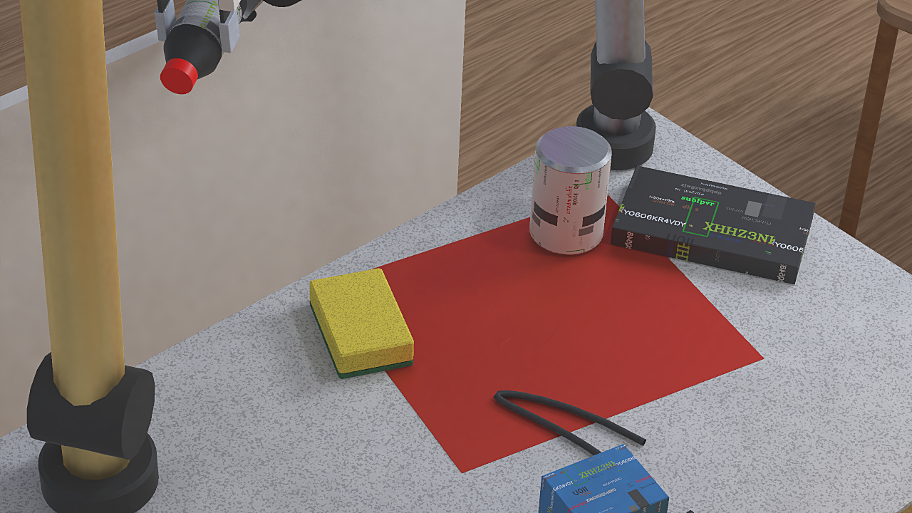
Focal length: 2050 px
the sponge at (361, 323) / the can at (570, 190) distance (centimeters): 25
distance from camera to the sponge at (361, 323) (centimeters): 190
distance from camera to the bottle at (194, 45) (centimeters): 178
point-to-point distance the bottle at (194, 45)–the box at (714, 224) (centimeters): 57
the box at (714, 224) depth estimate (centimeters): 204
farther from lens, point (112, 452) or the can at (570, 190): can at (570, 190)
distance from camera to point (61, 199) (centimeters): 155
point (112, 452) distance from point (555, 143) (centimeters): 55
